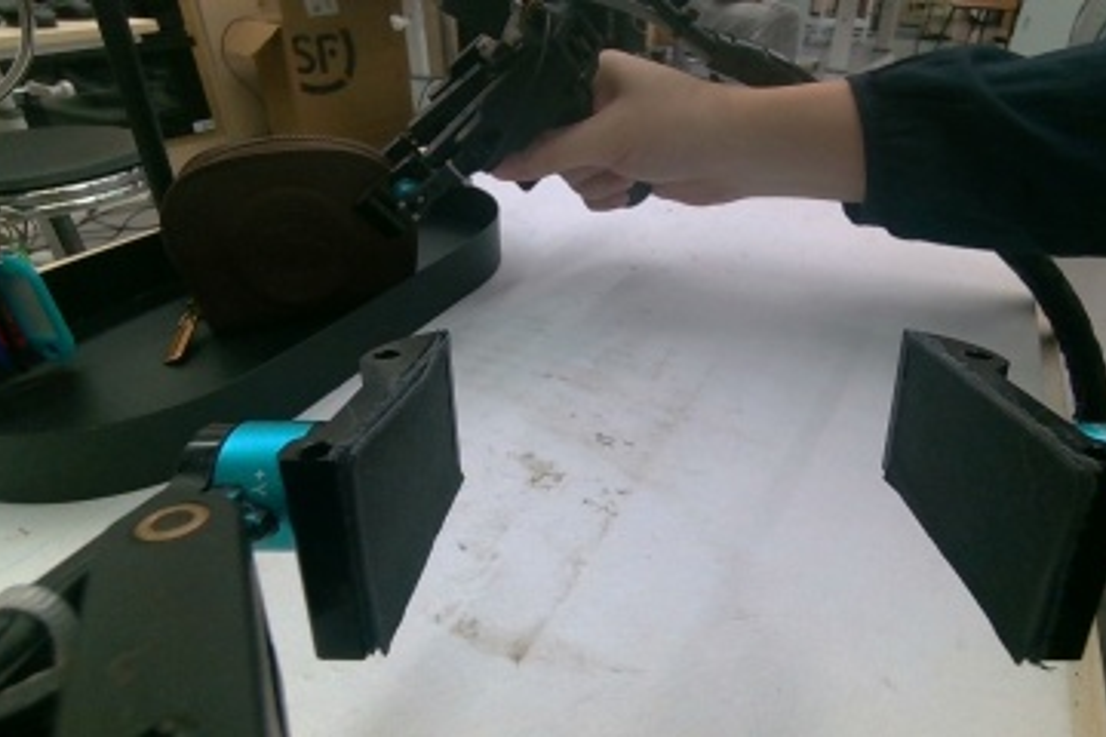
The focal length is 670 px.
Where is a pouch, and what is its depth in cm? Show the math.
Position in the image: (278, 253)
Edge pixels: (166, 252), (358, 213)
Span in pixels = √((358 - 166)² + (252 - 213)²) = 196 px
True span ≈ 8.6 cm
Distance from the camera = focal length × true span / span in pixels = 670 × 8.6 / 196 = 29.4 cm
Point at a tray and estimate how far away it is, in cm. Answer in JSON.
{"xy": [78, 431], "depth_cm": 21.9}
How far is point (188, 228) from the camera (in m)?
0.295
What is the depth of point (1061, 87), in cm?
29.6
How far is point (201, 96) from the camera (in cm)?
239.2
